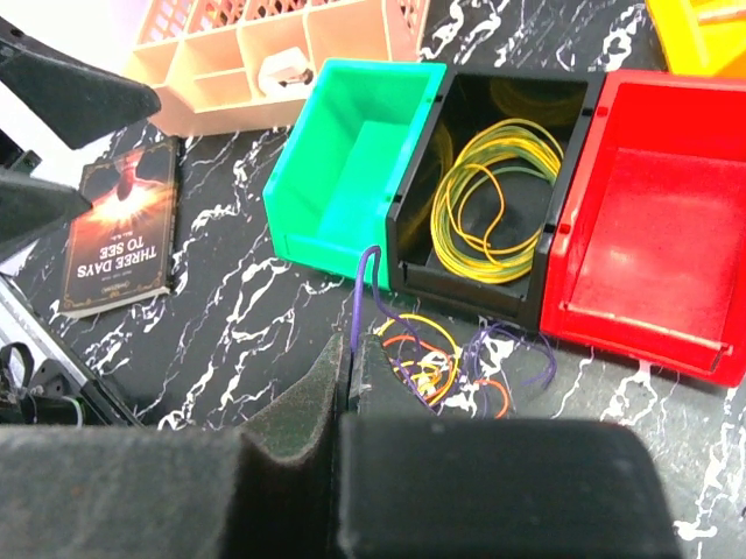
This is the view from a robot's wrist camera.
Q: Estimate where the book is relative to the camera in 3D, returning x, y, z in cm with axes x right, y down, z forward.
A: (-30.7, -5.5, 59.3)
